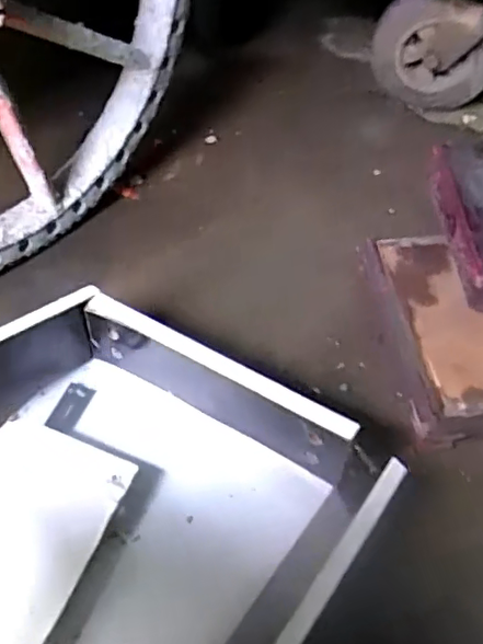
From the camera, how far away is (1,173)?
3.386 feet

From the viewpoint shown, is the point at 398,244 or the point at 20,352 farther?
the point at 398,244

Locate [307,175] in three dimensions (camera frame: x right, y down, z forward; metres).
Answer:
(0.100, -0.223, 0.994)

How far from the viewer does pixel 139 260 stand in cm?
85.3

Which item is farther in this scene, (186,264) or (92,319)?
(186,264)

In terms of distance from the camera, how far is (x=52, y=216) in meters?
0.849

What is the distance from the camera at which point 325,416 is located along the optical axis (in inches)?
23.82

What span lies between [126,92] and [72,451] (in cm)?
49.0

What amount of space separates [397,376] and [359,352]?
5.6cm

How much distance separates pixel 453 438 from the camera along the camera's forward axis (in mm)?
684

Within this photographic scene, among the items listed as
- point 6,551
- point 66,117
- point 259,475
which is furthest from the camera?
point 66,117

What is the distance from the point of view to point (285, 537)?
0.614m

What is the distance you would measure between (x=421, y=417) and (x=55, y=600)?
0.403 metres

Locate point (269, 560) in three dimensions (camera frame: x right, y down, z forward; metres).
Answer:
(0.026, 0.222, 0.597)

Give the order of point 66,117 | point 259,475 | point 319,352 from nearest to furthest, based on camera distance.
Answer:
point 259,475 → point 319,352 → point 66,117

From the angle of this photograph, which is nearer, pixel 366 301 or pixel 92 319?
pixel 92 319

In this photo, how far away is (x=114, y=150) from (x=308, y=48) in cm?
51.4

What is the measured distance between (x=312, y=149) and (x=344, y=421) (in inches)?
21.87

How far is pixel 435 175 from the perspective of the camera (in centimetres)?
89.8

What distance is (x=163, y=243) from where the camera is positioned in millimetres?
887

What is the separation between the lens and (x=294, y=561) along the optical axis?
0.590m

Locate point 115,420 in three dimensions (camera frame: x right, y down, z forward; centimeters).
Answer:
(-14.1, 11.0, 71.4)

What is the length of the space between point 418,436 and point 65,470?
0.368 metres
